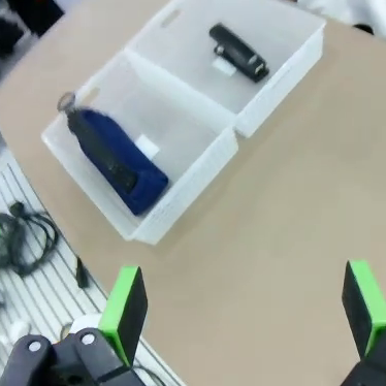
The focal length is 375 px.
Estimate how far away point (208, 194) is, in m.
0.547
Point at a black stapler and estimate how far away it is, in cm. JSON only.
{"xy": [238, 51], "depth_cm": 59.0}
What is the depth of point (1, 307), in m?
0.712
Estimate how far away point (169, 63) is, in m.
0.687
